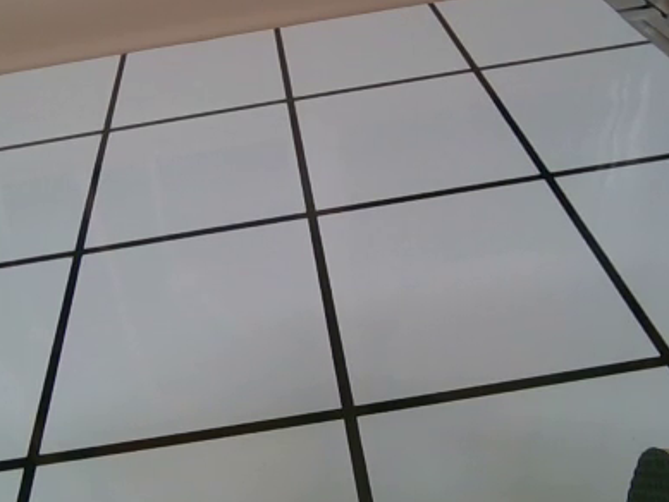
[request] Please give distance of the point at <193, 30> from the point at <253, 189>. Measure in centimeters. Roughly is fine. Return JSON.
[reply] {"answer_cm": 21}
[request] Please give distance of the point at <35, 466> from the point at <478, 444>. Measure in centimeters. Roughly is fine. Return JSON.
[reply] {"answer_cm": 13}
[request] Please give distance of the point at <239, 219> from the point at <52, 59>. Measure in centimeters. Roughly is fine. Return JSON.
[reply] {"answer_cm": 25}
[request] checking depth order, the point at <193, 30> or the point at <260, 217> nearer the camera? Return JSON.
[reply] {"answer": "point at <260, 217>"}
[request] Taking 8.8 centimetres as the threshold, is the point at <35, 466> beyond it from the camera? Return JSON.
[reply] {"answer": true}
[request] camera to the point at <253, 189> distance pls
Measure in centimeters. Roughly is fine. Return JSON.
[reply] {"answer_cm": 30}
